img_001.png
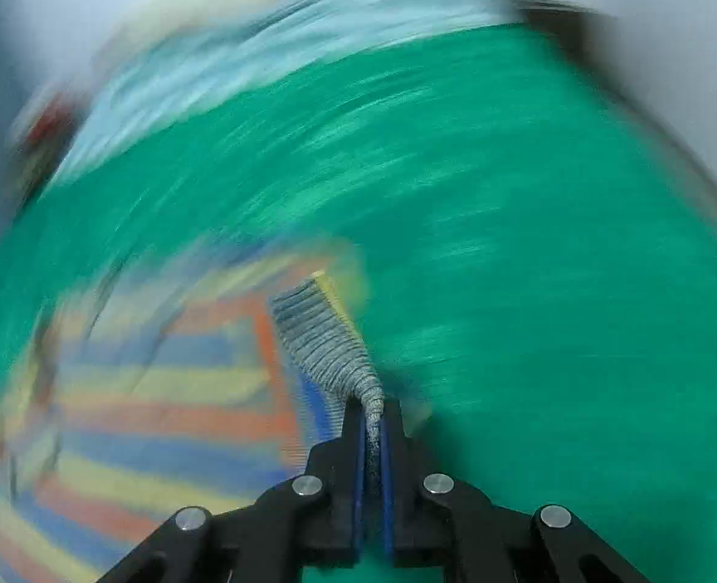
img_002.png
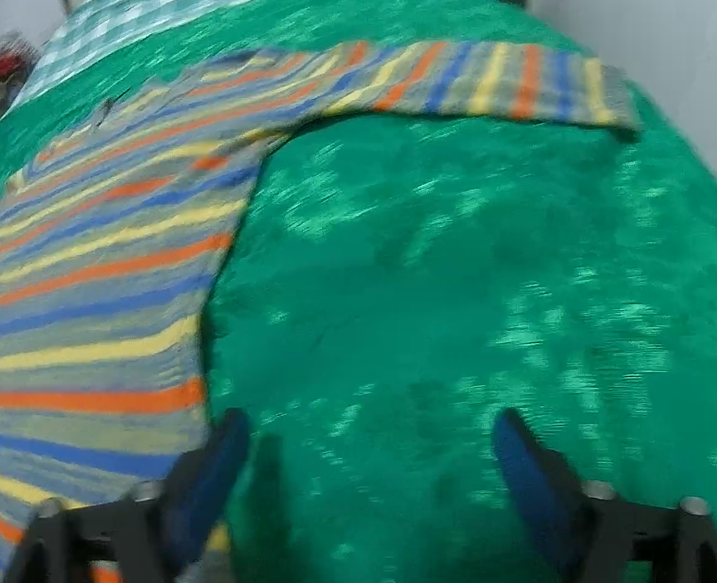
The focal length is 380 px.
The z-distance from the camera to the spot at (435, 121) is 0.22 m.
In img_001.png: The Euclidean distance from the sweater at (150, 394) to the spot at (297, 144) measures 0.32 m.
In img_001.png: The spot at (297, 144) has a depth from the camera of 0.42 m.
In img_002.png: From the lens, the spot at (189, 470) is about 0.08 m away.
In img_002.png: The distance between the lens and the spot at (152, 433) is 0.13 m.
